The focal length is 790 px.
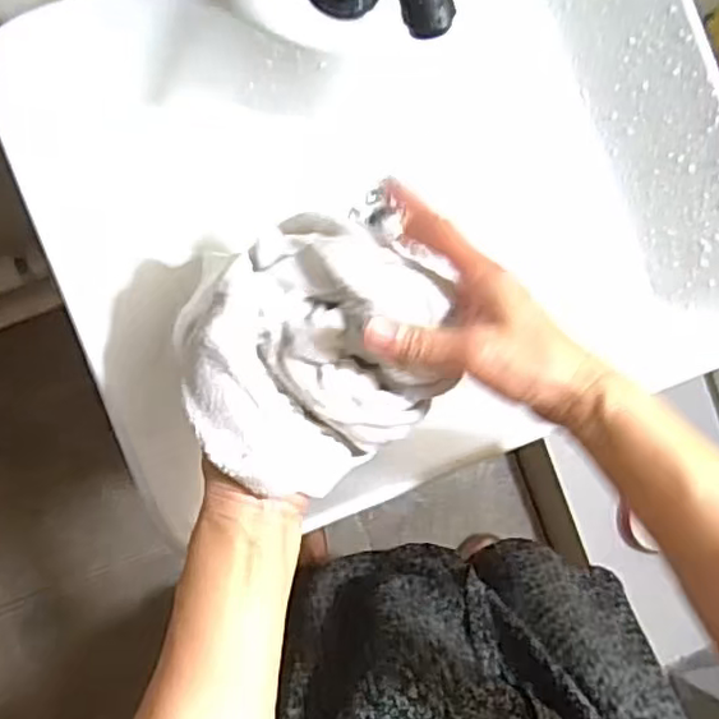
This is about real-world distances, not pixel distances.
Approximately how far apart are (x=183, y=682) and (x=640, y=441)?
0.846ft

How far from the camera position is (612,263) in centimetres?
67.3

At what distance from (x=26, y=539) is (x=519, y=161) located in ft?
3.490

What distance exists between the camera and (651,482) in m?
0.388

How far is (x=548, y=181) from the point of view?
0.696m

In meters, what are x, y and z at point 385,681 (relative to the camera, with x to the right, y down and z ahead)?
(0.019, 0.235, 0.561)

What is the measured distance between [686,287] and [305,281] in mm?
326

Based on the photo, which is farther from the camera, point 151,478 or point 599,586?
point 599,586

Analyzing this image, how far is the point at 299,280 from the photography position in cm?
46.4

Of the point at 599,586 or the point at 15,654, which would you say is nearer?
the point at 599,586

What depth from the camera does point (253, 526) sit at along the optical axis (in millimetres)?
427

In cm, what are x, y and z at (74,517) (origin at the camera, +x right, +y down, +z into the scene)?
(-49.5, 27.7, 134.7)

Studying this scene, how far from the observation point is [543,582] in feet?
2.723

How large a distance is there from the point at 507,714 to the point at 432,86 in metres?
0.528

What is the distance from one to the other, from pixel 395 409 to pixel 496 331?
0.270ft

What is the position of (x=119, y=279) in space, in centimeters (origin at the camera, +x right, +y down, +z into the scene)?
(-16.8, -5.6, 55.2)

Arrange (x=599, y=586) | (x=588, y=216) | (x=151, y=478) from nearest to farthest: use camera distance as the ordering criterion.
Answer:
(x=151, y=478), (x=588, y=216), (x=599, y=586)

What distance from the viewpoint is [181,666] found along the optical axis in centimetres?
38.8

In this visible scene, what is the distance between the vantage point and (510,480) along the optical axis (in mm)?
1386

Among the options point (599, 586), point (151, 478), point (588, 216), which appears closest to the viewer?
point (151, 478)

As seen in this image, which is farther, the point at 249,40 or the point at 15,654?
the point at 15,654

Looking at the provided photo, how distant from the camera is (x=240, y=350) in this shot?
1.427 feet

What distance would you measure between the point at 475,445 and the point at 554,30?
0.357m
